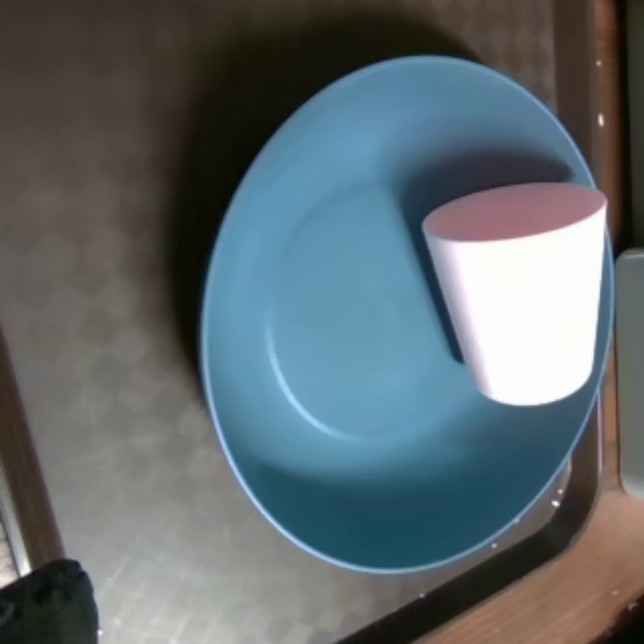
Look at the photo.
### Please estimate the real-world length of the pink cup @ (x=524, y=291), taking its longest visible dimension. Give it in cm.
9.6 cm

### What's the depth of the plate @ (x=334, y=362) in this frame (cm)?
28.6 cm

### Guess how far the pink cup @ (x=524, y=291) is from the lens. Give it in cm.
25.7 cm

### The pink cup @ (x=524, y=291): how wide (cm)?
6.6 cm

